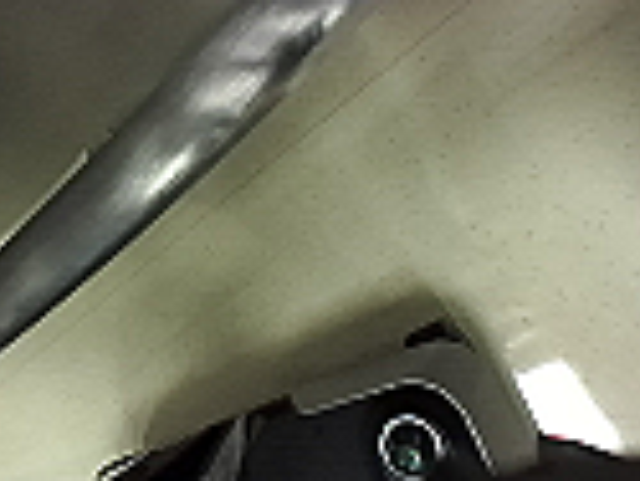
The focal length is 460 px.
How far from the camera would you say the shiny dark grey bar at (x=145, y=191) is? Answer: 16.3 cm
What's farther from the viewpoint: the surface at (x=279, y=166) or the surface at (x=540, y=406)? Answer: the surface at (x=279, y=166)
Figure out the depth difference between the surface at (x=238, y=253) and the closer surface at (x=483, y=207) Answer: 14.1 cm
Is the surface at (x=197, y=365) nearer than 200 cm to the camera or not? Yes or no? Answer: yes
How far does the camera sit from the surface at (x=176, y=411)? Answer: 85.4 cm
